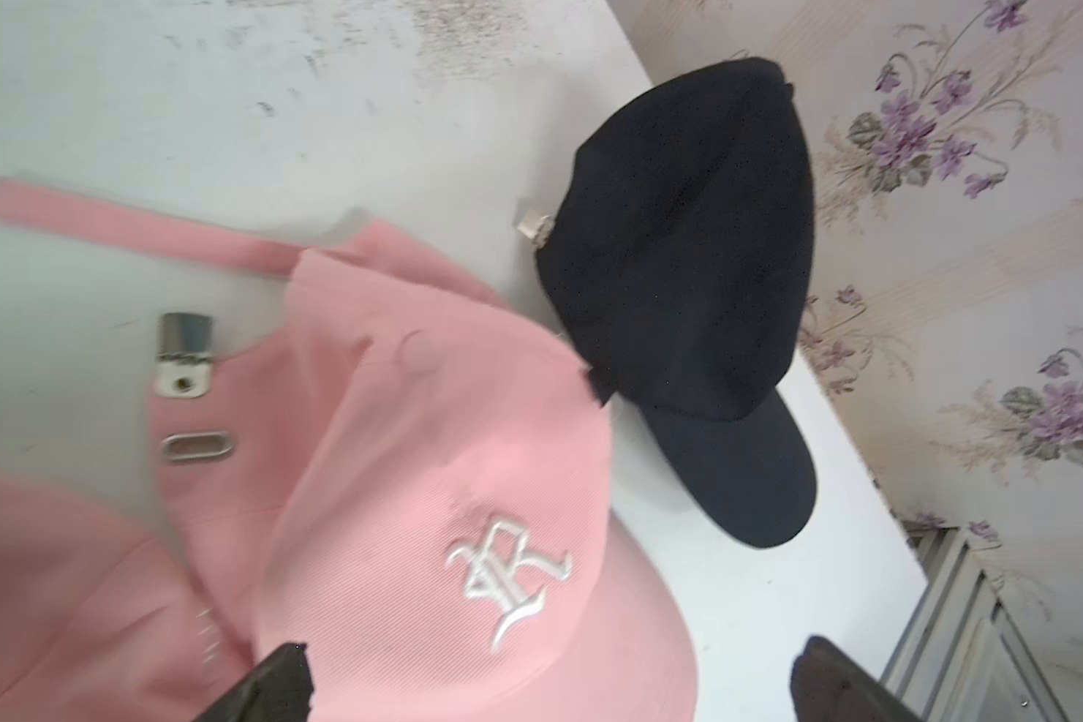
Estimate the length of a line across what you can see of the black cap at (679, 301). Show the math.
Real span ~ 13.4 cm
Edges: (554, 303), (803, 301)
Span in pixels = sqrt((803 - 554)**2 + (303 - 301)**2) = 249 px
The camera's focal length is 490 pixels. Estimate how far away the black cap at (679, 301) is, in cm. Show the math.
Distance from the camera = focal length * real span / span in pixels = 490 * 13.4 / 249 = 26.4 cm
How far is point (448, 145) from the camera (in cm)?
30.4
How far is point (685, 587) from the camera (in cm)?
30.3
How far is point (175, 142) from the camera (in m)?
0.234
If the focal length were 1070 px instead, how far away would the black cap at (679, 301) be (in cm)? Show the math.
Distance from the camera = focal length * real span / span in pixels = 1070 * 13.4 / 249 = 57.6 cm
